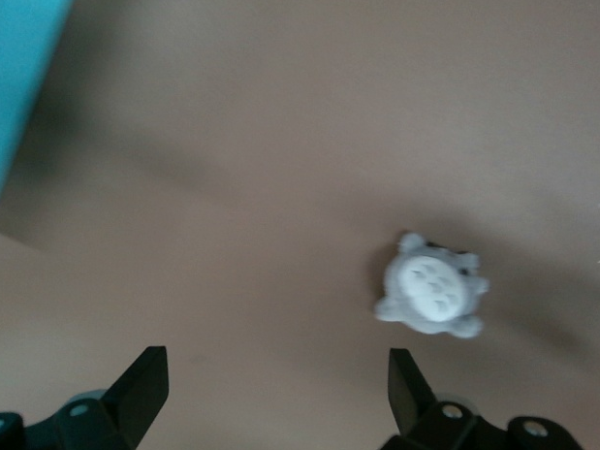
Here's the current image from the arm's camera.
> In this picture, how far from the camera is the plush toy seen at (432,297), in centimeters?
Looks like 37.5 cm.
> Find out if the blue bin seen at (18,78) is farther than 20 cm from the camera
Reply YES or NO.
YES
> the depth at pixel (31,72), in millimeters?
Approximately 330 mm.
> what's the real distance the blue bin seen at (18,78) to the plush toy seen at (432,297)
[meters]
Approximately 0.423 m.
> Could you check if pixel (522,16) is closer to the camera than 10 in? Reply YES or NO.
NO
